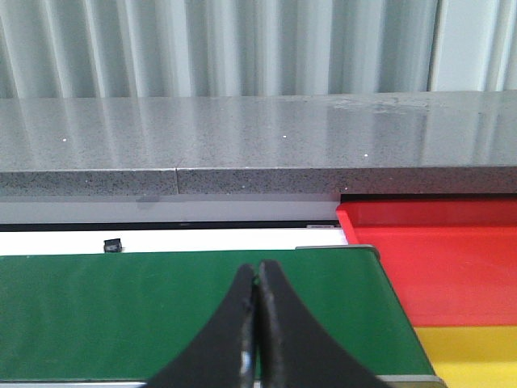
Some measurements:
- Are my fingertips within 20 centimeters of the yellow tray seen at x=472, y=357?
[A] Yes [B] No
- B
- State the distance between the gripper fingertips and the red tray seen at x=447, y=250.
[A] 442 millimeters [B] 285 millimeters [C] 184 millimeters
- A
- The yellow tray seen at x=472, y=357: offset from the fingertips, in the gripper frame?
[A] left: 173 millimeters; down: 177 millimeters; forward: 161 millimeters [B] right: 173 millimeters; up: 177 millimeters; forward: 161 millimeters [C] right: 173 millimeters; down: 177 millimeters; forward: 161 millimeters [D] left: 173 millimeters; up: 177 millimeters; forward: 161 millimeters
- C
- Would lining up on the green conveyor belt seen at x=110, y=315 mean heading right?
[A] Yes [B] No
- B
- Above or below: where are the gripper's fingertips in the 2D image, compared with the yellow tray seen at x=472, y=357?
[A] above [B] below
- A
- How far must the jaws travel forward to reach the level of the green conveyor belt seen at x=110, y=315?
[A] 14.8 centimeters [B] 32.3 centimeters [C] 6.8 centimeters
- A
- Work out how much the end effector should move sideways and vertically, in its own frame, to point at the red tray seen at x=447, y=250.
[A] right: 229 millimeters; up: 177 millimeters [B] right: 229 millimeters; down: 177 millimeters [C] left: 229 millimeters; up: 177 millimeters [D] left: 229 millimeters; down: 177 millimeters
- B
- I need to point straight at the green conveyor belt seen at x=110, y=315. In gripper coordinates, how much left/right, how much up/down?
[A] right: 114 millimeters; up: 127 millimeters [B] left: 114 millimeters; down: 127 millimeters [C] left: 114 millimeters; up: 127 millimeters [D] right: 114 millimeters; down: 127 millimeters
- B
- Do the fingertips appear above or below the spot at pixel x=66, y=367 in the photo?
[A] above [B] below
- A
